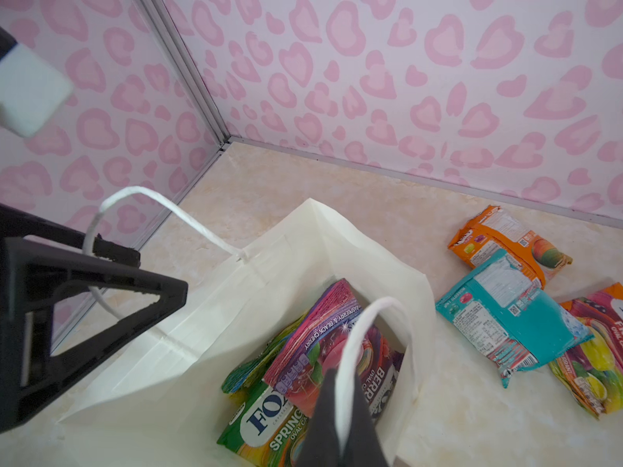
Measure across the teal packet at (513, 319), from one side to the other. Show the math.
Physical size ≈ 12.2 cm
Edge pixels: (478, 350), (545, 292)
Size in the image = √((545 - 478)² + (350 - 292)²) = 89 px
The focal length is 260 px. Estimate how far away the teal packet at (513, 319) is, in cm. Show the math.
Depth = focal length × physical size / size in the image = 260 × 12.2 / 89 = 35.6 cm
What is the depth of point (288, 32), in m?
0.466
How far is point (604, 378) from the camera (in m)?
0.330
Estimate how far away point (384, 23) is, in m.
0.397
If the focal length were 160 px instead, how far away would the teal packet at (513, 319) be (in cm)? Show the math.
Depth = focal length × physical size / size in the image = 160 × 12.2 / 89 = 21.9 cm
